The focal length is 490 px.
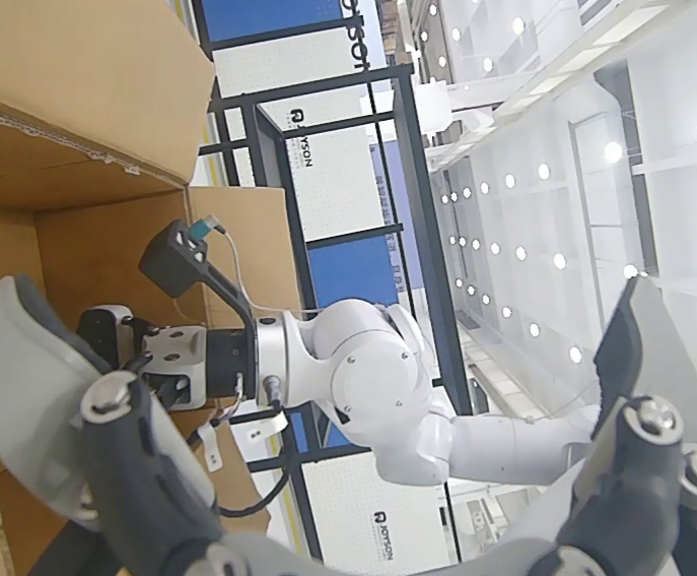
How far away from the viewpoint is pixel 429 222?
1056mm

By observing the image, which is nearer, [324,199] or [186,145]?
[186,145]

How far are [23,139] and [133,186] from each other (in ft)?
0.529

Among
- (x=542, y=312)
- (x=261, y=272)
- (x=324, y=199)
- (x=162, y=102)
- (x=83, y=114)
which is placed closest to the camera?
(x=83, y=114)

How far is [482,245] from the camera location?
22.794ft

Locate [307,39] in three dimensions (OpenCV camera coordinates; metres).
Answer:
(-0.291, -1.749, 3.338)

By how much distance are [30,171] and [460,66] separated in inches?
267.52

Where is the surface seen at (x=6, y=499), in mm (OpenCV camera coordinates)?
(-228, 141, 338)

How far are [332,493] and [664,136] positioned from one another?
4363 millimetres

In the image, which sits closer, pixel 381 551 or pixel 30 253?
pixel 30 253

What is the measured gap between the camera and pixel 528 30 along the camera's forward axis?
541.9cm

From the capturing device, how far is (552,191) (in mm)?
5939

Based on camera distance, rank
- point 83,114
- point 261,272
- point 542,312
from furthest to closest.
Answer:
point 542,312 → point 261,272 → point 83,114

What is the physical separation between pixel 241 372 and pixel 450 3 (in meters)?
6.962

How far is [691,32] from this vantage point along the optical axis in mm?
3946

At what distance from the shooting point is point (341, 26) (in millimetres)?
3327

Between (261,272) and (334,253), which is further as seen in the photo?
(334,253)

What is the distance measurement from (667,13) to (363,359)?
5.366m

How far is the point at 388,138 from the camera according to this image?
3217 millimetres

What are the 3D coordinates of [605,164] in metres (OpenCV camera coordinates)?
(2.895, -1.391, 5.171)

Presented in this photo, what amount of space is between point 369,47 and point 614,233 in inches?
140.25

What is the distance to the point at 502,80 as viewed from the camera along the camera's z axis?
18.433 ft

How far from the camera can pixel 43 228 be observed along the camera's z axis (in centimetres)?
49.9
